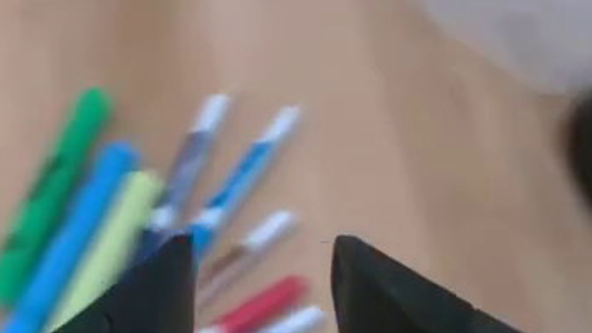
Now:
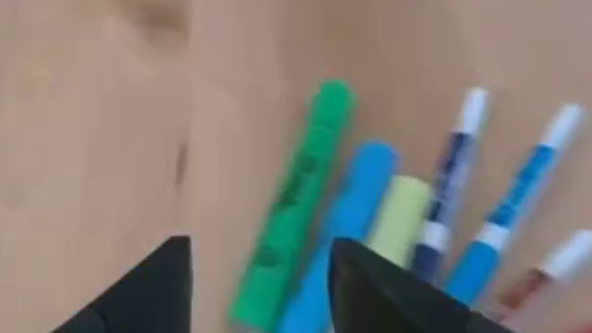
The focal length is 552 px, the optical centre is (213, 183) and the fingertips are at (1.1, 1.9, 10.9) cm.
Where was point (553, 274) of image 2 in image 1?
[251, 246]
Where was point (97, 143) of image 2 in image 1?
out of view
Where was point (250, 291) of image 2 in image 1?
out of view
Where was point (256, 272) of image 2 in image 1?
[4, 255]
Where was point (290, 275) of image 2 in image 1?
[32, 257]
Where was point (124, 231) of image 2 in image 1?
out of view
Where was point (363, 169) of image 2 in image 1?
[105, 166]
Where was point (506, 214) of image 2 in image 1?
[222, 200]
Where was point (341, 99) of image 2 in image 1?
[99, 104]
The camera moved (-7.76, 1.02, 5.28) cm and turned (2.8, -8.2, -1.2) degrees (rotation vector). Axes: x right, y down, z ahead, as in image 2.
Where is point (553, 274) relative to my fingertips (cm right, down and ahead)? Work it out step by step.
Same point in image 1: (251, 246)
Lens distortion: small
Corrected for the turn = (251, 246) rotated by (-2.8, 8.2, 1.2) degrees = (331, 277)
Disparity in x = 331 - 553 = -222 px
Pixels from centre = 331 - 213 = 118 px
Depth = (focal length * move right - pixels from centre * move ahead) / disparity = (552 * (-7.76) - 118 * 5.28) / (-222) = (-4283.52 - 623.04) / (-222) = -4906.56 / (-222) = 22.1 cm
Right of the camera ≈ 13.8 cm
Down from the camera ≈ 3.7 cm
Offset = (right, down, depth) - fingertips = (13.8, 3.7, 22.1) - (1.1, 1.9, 10.9) = (12.7, 1.8, 11.2) cm
Between the fingers? no
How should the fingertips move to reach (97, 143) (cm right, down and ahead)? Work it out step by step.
Same point in image 1: out of view, so can't triangulate
Depth by eye ≈ 25.5 cm
Right of the camera = (x - centre x) * depth / focal length = (97 - 213) * 25.5 / 552 = -5.4 cm
Down from the camera = (y - centre y) * depth / focal length = (143 - 183) * 25.5 / 552 = -1.8 cm
Offset = (right, down, depth) - fingertips = (-5.4, -1.8, 25.5) - (1.1, 1.9, 10.9) = (-6.5, -3.7, 14.6) cm
Between the fingers? no
